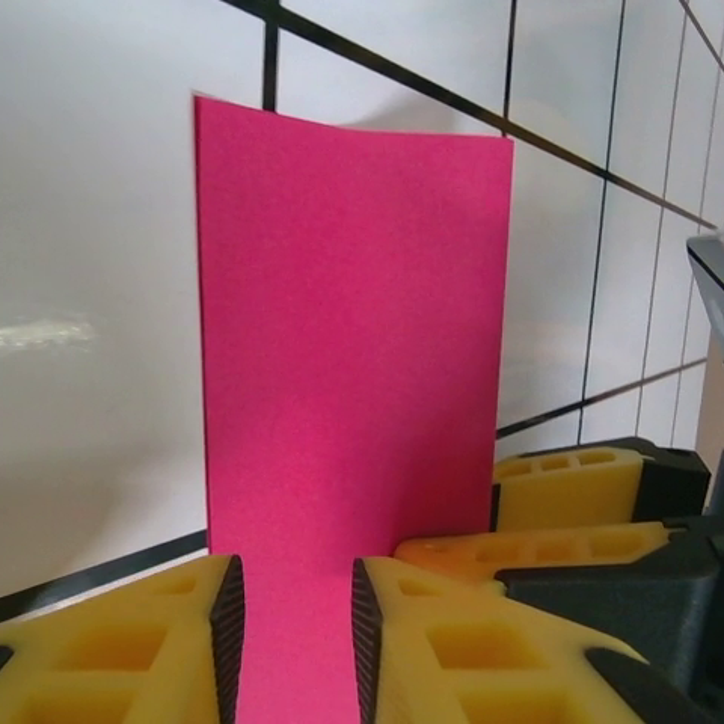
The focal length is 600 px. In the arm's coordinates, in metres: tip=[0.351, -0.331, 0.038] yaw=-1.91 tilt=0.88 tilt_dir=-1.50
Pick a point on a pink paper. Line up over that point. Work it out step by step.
Pink paper: pixel (355, 245)
Going straight down, the gripper lands at: (187, 532)
Gap right in the image ≈ 0.045 m
Gap up in the image ≈ 0.055 m
Image right, in the arm's axes = (cos(yaw), sin(yaw)) = (cos(-1.91), sin(-1.91)) = (-0.333, -0.943)
Image up, in the arm's axes = (-sin(yaw), cos(yaw)) = (0.943, -0.333)
Move = gap right × image right + gap up × image up = 0.045 × (-0.333, -0.943) + 0.055 × (0.943, -0.333) = (0.037, -0.061) m
New position = tip + move = (0.351, -0.331) + (0.037, -0.061) = (0.388, -0.392) m
Distance to move = √(0.037² + (-0.061)²) = 0.071 m
Lined up before the move (within 0.02 m)? 0.071 ≥ 0.02, so no
